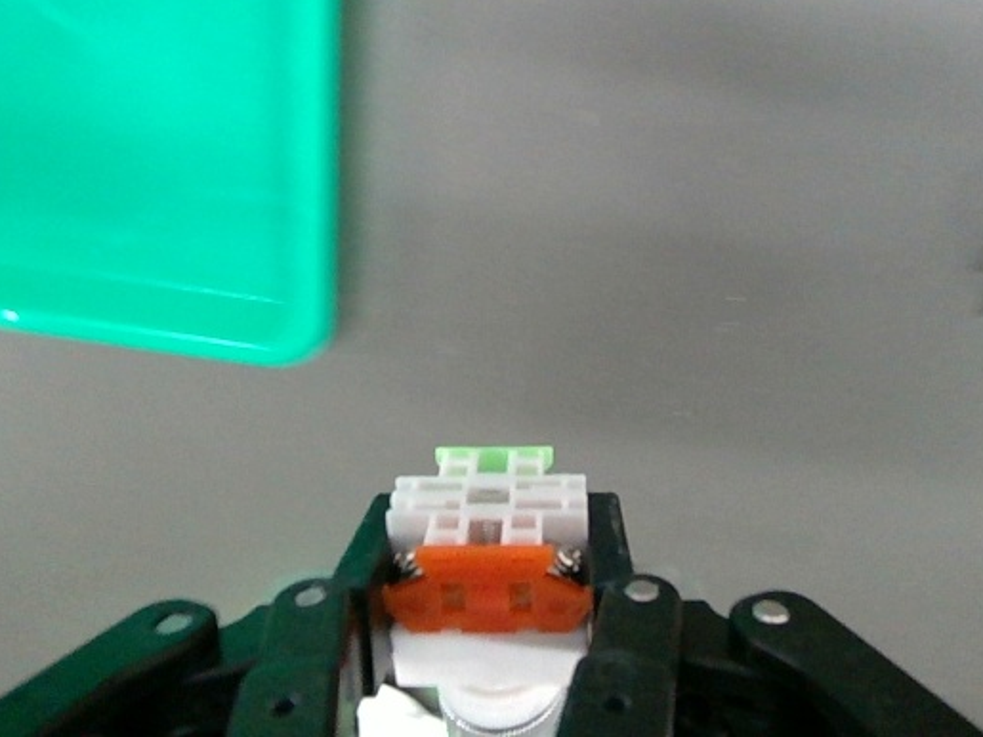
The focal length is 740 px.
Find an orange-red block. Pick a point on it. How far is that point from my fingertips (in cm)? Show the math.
Where the fingertips would meet: at (497, 566), depth ≈ 16.4 cm
Orange-red block: at (489, 558), depth ≈ 12.6 cm
Forward = object depth − fingertip depth = 12.6 − 16.4 = -3.8 cm
Right of the fingertips ≈ 0.1 cm
Down from the fingertips ≈ -1.6 cm
Straight-line distance = √(forward² + right² + down²) = √((-3.8)² + 0.1² + (-1.6)²) = 4.1 cm
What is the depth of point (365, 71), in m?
0.34
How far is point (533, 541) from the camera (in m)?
0.13
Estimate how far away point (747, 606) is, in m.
0.11
